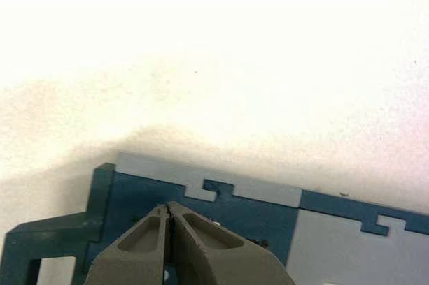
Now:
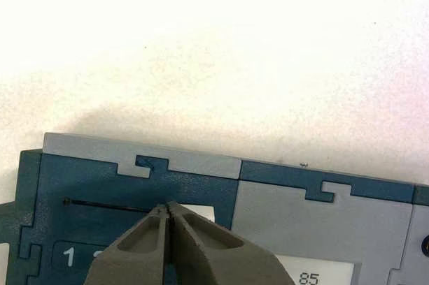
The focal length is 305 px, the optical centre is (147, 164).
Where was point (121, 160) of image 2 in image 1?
[189, 183]
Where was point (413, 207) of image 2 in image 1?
out of view
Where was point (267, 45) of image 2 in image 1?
[311, 77]
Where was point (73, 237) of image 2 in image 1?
hidden
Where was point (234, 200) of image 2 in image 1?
[293, 228]
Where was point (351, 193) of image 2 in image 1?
[405, 228]
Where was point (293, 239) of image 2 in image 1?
[347, 269]
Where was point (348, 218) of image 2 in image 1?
[401, 253]
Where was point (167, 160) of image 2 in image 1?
[232, 185]
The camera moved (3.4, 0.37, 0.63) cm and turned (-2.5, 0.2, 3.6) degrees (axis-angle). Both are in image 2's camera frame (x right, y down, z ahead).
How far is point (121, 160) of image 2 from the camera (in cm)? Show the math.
Same point in image 1: (189, 183)
Lens distortion: small
Corrected for the turn = (189, 183) rotated by (2.5, -0.2, -3.6) degrees = (189, 167)
Shift in x = 189 - 121 = 68 px
Pixels from centre = 189 - 147 = 42 px
Depth = (focal length × move right - pixels from centre × move ahead) / shift = (305 × 3.4 - 42 × 0.63) / 68 = (1037 - 26.46) / 68 = 1010.54 / 68 = 14.9 cm
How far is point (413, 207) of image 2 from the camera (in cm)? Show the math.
Same point in image 1: out of view, so can't triangulate
Depth ≈ 16.3 cm
